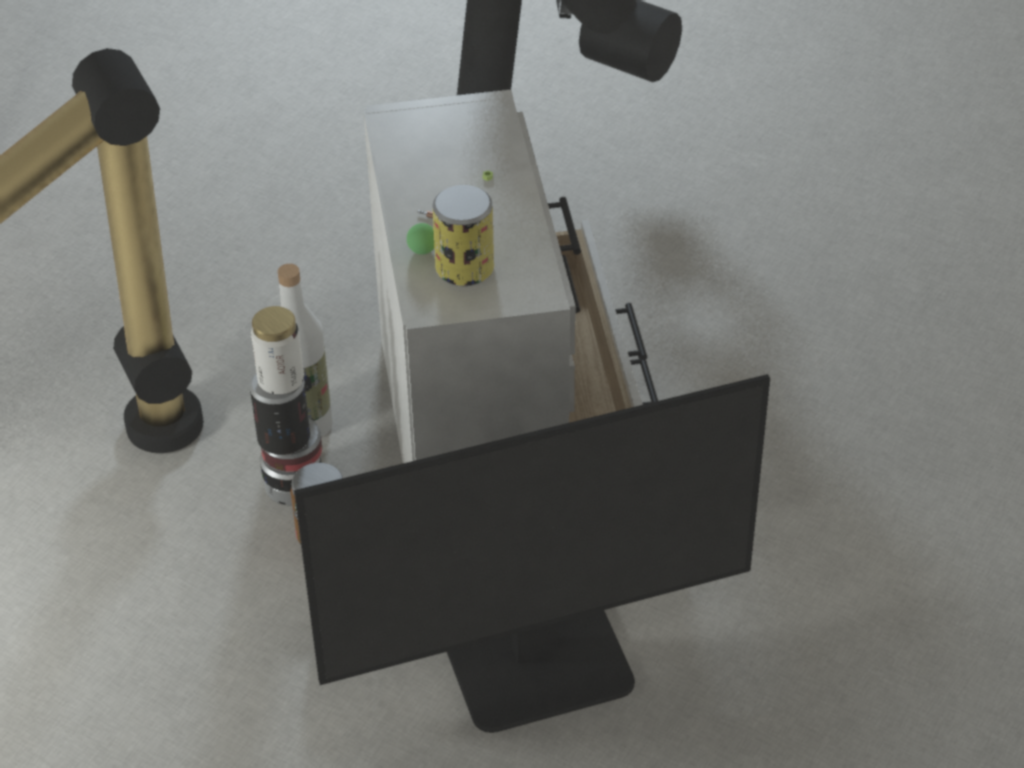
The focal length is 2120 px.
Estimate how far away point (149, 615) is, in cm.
285.9
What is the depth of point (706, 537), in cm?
270.6
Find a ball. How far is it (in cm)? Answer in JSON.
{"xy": [421, 238], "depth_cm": 267.5}
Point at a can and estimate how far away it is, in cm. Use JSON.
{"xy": [280, 419], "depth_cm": 286.3}
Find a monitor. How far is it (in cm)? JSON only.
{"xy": [533, 549], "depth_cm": 261.3}
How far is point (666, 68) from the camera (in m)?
3.074
